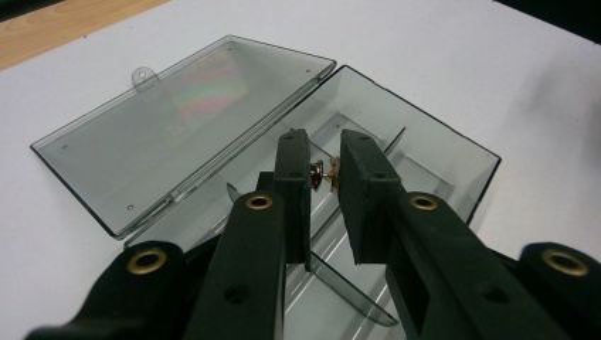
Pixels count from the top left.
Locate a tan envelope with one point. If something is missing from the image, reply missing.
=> missing
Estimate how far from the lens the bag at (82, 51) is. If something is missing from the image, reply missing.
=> missing
Depth-wise, which is further back, the spot at pixel (241, 95) or the spot at pixel (116, 138)?
=> the spot at pixel (241, 95)
How far is the spot at pixel (175, 233) away from the spot at pixel (505, 218)?
=> about 22.6 centimeters
Need to know the nearer one: the box at (425, 152) or the spot at pixel (533, 125). If something is missing from the image, reply missing.
=> the box at (425, 152)
